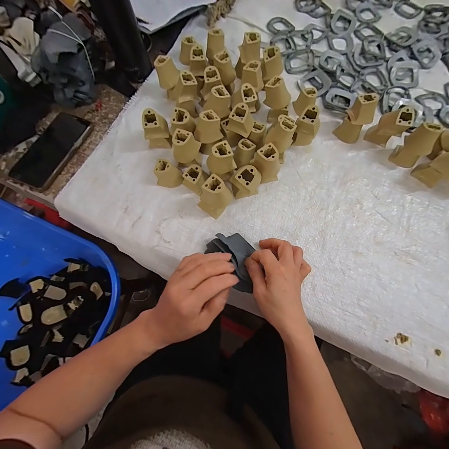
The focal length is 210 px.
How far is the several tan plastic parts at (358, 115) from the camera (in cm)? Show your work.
Opposite edges: (376, 93), (341, 141)
Real span ≈ 10.9 cm
Apparent span = √((376 - 341)² + (141 - 93)²) = 59 px
Depth = focal length · real span / apparent span = 210 · 10.9 / 59 = 38.8 cm
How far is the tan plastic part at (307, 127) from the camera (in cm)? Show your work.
Opposite edges: (311, 105), (303, 146)
Real span ≈ 7.5 cm
Apparent span = √((311 - 303)² + (146 - 105)²) = 42 px
Depth = focal length · real span / apparent span = 210 · 7.5 / 42 = 37.5 cm
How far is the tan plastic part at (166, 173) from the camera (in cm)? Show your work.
Opposite edges: (153, 172), (182, 172)
Real span ≈ 5.1 cm
Apparent span = 182 - 153 = 29 px
Depth = focal length · real span / apparent span = 210 · 5.1 / 29 = 36.9 cm
